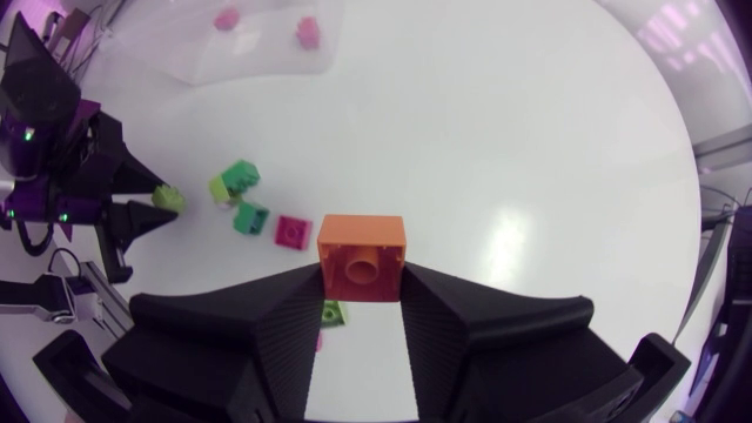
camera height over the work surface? The camera is at 27.5 cm.
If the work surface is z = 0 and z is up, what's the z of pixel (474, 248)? Its height is 0.0 cm.
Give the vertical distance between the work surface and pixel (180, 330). It's 23.9 cm up.
